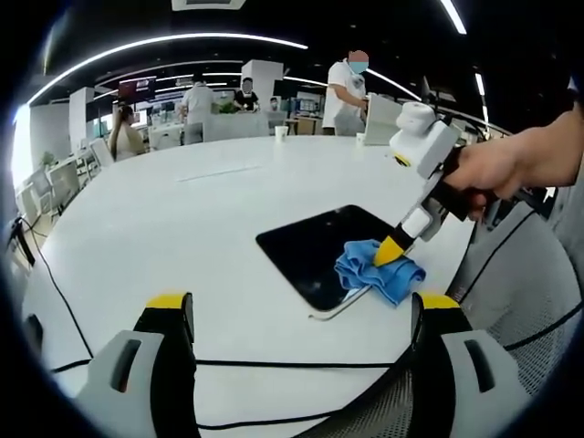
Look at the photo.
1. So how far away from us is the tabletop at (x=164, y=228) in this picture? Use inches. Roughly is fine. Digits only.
11
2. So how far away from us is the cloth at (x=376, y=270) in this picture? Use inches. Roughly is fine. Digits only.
9
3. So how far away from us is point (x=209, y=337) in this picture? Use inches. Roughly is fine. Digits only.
6
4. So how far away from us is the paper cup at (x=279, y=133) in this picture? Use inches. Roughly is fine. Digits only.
39
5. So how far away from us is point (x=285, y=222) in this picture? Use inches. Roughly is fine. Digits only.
13
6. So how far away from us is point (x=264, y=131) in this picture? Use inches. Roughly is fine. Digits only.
47
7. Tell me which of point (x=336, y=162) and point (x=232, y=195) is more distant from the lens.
point (x=336, y=162)
